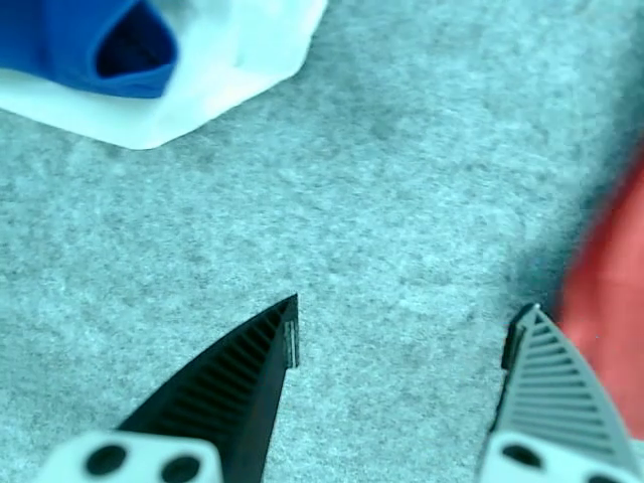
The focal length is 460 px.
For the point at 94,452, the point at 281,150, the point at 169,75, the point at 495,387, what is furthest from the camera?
the point at 495,387

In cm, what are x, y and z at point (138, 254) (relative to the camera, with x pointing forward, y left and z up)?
(16.7, 6.4, -0.6)

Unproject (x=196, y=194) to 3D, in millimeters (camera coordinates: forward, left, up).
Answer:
(155, 40, 15)

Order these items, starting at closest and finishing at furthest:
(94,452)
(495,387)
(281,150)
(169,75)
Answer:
(94,452)
(169,75)
(281,150)
(495,387)

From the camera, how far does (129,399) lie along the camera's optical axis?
203 millimetres

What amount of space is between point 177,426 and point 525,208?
0.415ft

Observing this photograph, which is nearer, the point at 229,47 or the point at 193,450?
the point at 193,450

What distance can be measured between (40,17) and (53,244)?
0.083m

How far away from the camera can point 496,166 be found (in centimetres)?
14.7

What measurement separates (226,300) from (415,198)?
3.15 inches

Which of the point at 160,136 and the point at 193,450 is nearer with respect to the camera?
the point at 193,450

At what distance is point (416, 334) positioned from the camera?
0.595 ft

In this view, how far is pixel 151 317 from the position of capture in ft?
0.592

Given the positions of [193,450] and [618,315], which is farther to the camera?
[618,315]

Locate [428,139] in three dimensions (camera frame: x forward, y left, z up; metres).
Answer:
(0.143, -0.036, 0.031)

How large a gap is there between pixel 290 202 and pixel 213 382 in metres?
0.075

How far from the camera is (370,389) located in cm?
19.7

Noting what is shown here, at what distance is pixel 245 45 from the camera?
126mm

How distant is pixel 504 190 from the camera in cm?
15.1

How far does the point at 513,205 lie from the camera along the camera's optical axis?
153mm

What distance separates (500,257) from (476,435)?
3.68 inches

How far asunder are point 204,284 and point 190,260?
11 mm

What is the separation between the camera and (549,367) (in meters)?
0.094
